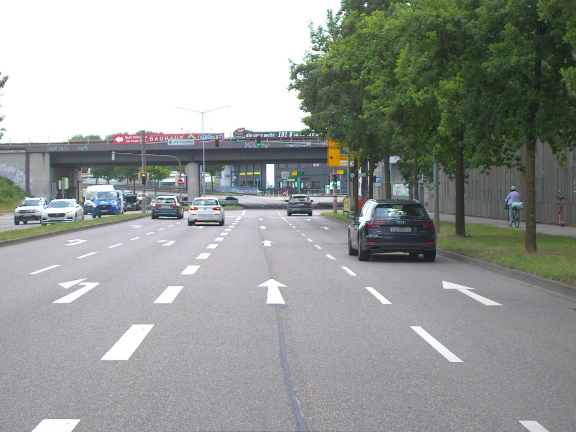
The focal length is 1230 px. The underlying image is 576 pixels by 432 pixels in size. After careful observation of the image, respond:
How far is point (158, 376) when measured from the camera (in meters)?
10.3

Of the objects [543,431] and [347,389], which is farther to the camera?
[347,389]

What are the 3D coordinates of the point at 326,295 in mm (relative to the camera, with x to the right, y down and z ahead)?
(581, 1196, 18616)

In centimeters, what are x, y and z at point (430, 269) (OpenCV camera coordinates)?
(289, 108, 2521)

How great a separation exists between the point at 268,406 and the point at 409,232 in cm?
1853

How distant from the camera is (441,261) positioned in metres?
27.6

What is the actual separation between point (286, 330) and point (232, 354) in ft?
6.94

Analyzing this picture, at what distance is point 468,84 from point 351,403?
23230 mm

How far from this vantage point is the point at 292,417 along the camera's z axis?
8.55m

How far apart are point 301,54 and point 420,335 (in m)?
46.3

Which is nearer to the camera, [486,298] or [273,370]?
[273,370]

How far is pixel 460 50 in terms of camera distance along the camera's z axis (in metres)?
29.5

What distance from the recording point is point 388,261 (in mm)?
27302

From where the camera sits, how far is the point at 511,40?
28059mm

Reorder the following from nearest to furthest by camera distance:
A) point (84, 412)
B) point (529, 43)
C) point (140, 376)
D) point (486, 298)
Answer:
point (84, 412)
point (140, 376)
point (486, 298)
point (529, 43)

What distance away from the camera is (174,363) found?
11.0m

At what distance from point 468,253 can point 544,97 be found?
439cm

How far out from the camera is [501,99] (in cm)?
2901

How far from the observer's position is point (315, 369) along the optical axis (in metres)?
10.8

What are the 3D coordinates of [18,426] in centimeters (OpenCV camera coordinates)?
(-175, 136, 799)

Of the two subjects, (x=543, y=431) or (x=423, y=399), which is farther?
(x=423, y=399)

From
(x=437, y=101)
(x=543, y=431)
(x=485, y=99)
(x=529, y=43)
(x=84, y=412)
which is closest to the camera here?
(x=543, y=431)

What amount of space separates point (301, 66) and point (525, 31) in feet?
110
